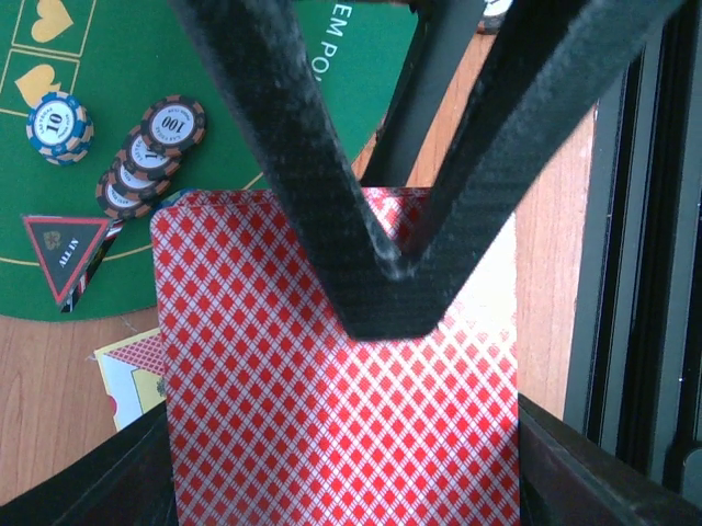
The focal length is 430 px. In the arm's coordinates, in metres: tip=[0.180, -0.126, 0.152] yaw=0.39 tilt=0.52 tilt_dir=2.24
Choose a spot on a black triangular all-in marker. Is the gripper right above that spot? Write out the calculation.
Black triangular all-in marker: at (71, 246)
Where the gripper would land: (350, 419)
Offset right in the image ≈ -0.191 m
Offset up in the image ≈ 0.057 m
Image right, in the arm's axes = (cos(yaw), sin(yaw)) = (cos(0.39), sin(0.39)) = (0.925, 0.380)
Image up, in the arm's axes = (-sin(yaw), cos(yaw)) = (-0.380, 0.925)
Move = offset right × image right + offset up × image up = -0.191 × (0.925, 0.380) + 0.057 × (-0.380, 0.925) = (-0.198, -0.020) m
Target = tip + move = (0.180, -0.126) + (-0.198, -0.020) = (-0.018, -0.146) m
Length of the move = √((-0.198)² + (-0.020)²) = 0.199 m
Lined up (within 0.02 m)? 0.199 ≥ 0.02, so no
